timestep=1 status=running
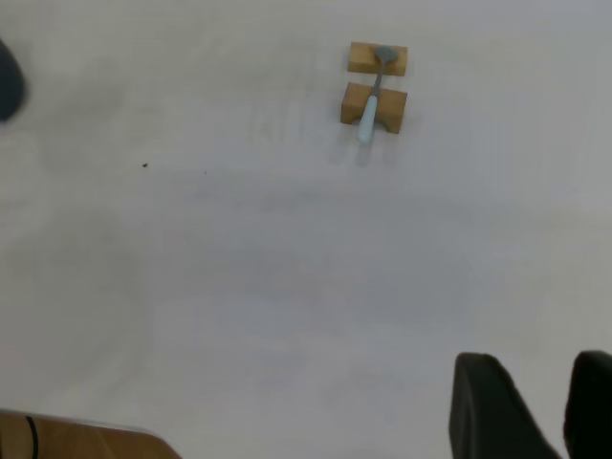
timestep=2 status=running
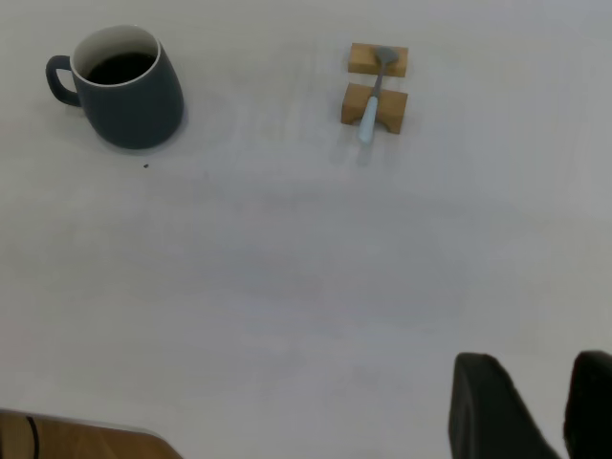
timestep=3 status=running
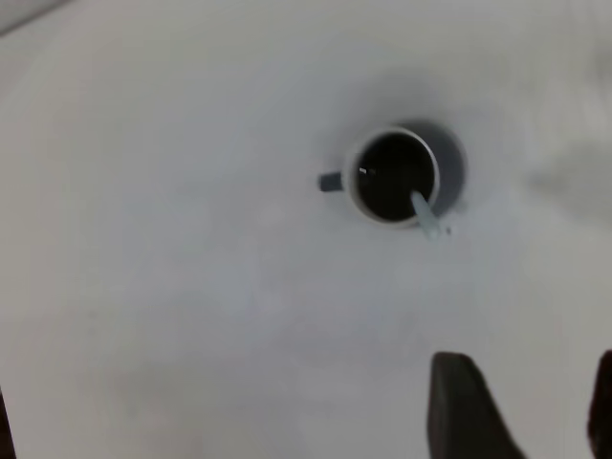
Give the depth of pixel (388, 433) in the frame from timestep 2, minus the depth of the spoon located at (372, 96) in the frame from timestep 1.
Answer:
-4.4 inches.
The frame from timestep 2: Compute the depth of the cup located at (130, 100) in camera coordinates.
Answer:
20.2 inches.
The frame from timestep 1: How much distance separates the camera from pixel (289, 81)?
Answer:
24.2 inches.
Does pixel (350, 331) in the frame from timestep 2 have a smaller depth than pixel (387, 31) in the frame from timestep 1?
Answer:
Yes.
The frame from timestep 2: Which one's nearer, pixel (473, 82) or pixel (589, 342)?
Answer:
Pixel (589, 342).
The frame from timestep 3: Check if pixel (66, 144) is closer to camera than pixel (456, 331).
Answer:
No.
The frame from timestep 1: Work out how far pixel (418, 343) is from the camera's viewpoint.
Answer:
18.8 inches.
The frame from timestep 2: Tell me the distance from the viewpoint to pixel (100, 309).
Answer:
19.2 inches.
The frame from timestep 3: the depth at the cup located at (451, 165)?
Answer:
20.9 inches.
